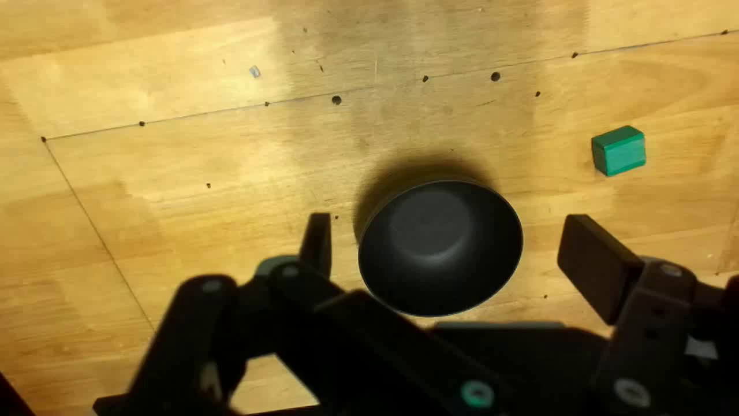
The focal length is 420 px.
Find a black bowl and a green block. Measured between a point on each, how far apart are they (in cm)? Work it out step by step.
Black bowl: at (439, 248), depth ≈ 49.9 cm
Green block: at (618, 151), depth ≈ 42.6 cm
Offset across the image ≈ 19.8 cm
Depth offset = 49.9 − 42.6 = 7.3 cm
Total distance = √(offset across the image² + depth offset²) = √(19.8² + 7.3²) = 21.1 cm
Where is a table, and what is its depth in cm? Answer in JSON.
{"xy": [190, 242], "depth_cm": 48.4}
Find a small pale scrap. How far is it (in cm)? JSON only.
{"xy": [254, 71], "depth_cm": 40.5}
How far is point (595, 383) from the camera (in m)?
0.071
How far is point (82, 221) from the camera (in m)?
0.467
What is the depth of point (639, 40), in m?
0.403
